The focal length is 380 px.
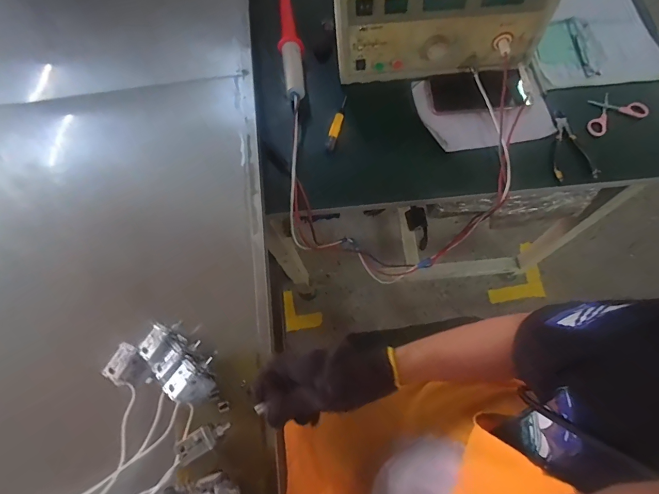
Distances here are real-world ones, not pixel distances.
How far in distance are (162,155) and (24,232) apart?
23.1 centimetres

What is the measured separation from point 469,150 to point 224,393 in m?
0.480

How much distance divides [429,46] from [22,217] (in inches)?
25.70

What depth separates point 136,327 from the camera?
67.7 centimetres

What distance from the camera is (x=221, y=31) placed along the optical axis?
0.681 meters

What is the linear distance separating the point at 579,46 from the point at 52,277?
95.7cm

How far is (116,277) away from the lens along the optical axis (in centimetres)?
67.0

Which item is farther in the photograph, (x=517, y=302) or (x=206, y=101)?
(x=517, y=302)

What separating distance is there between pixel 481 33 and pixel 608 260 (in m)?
1.119

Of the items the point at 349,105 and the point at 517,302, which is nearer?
the point at 349,105

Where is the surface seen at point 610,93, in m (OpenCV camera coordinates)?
(0.473, -0.259, 0.616)

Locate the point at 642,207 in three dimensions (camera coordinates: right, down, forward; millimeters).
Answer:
(972, -121, 1127)

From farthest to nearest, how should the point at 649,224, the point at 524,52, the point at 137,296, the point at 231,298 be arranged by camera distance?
1. the point at 649,224
2. the point at 231,298
3. the point at 137,296
4. the point at 524,52

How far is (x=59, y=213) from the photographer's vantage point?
611mm

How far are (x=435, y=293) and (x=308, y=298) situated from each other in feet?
1.439

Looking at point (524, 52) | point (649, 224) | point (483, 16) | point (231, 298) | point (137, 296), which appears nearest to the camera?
point (483, 16)

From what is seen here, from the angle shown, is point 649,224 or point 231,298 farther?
point 649,224

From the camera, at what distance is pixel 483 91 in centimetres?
60.0

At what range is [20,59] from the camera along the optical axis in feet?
2.376

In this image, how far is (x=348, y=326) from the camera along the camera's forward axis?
1300 mm

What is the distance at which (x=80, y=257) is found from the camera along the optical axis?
2.065 ft

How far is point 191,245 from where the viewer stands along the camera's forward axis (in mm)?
752

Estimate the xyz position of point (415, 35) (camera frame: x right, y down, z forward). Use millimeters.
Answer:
(131, -320, 575)
